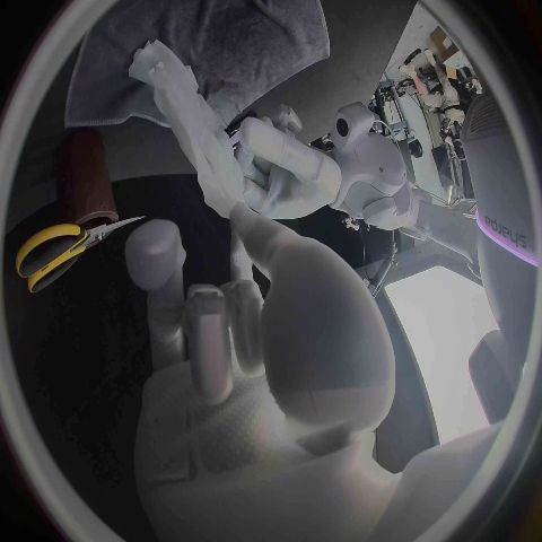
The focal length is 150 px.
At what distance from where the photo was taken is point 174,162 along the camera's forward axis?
281 mm

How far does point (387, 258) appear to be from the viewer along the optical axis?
60.4 centimetres

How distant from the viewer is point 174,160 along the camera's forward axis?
10.91 inches

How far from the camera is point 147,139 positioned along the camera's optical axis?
175 mm

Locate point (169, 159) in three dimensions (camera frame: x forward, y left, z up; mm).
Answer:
(264, 213, 198)

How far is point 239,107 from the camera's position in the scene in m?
0.233

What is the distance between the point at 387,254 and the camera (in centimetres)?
60.3

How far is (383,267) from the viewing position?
613mm

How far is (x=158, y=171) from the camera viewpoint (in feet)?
0.882

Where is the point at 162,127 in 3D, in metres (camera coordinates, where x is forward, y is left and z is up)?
(0.176, 0.175, 0.194)

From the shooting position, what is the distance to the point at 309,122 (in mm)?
396
